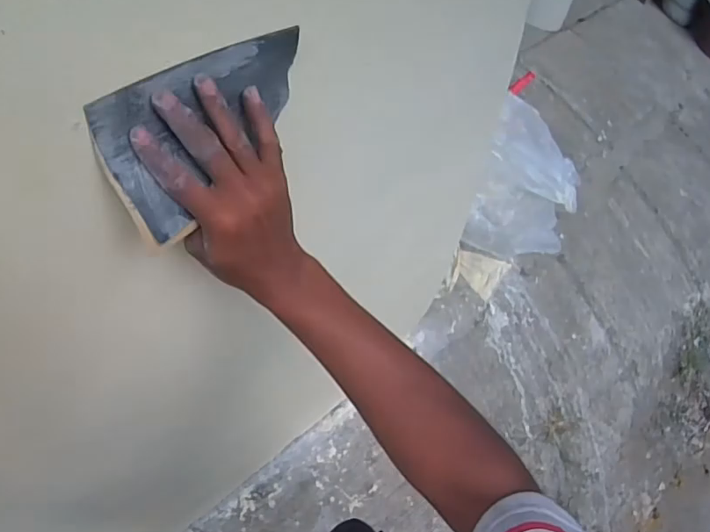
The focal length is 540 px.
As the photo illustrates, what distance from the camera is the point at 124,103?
30.1 cm

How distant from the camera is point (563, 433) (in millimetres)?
1439

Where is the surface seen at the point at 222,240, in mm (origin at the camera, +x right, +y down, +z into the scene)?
(-90, -18, 365)

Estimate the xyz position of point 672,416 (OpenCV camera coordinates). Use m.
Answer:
(1.144, 0.436, 1.590)

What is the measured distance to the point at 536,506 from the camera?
344 mm

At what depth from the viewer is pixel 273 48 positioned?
35.6 centimetres

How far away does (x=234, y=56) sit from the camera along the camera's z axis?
1.108 ft

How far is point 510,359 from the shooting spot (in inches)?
57.36

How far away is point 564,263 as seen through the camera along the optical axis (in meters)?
1.613

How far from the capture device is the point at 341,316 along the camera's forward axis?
1.353ft

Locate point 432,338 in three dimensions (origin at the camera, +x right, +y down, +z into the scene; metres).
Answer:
(0.205, 0.181, 1.402)

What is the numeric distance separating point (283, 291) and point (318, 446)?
104.2cm

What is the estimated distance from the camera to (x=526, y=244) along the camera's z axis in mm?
1443
